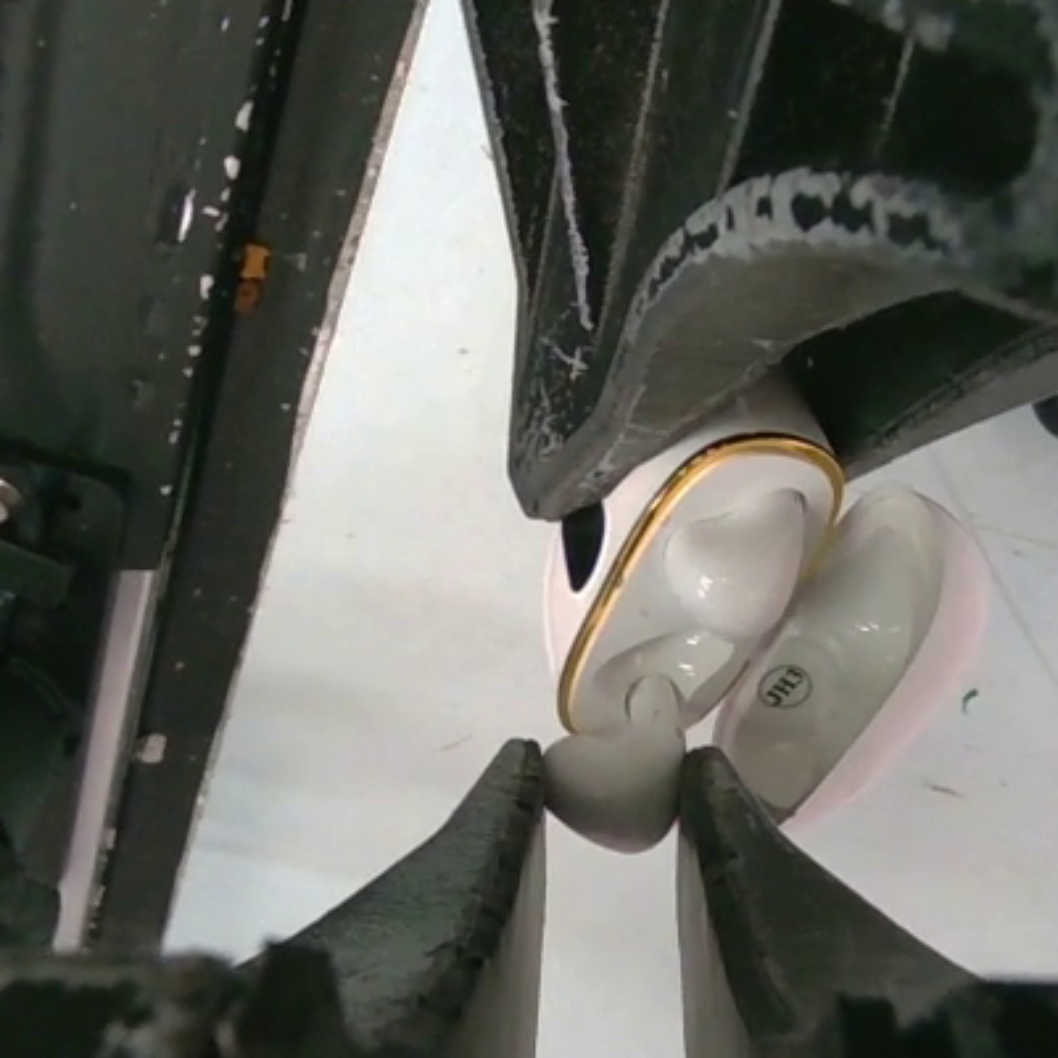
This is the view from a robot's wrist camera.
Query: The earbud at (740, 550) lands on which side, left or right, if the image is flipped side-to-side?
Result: left
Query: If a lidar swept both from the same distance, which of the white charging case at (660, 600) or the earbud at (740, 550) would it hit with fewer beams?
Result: the earbud
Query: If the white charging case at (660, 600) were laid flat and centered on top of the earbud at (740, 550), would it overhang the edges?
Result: yes
